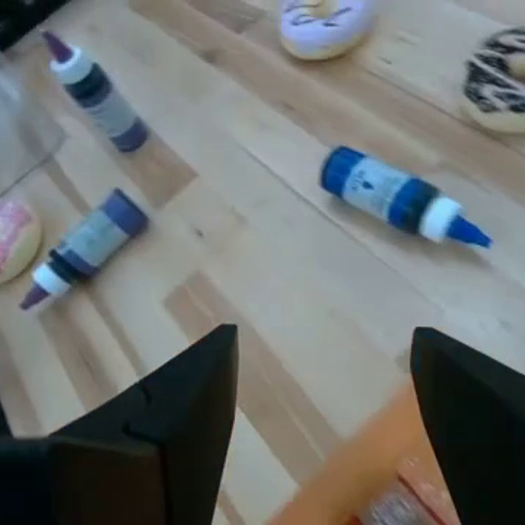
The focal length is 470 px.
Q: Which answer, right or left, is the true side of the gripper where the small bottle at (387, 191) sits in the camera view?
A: right
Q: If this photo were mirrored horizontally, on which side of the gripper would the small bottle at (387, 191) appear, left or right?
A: left
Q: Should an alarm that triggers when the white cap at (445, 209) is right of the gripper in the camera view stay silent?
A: no
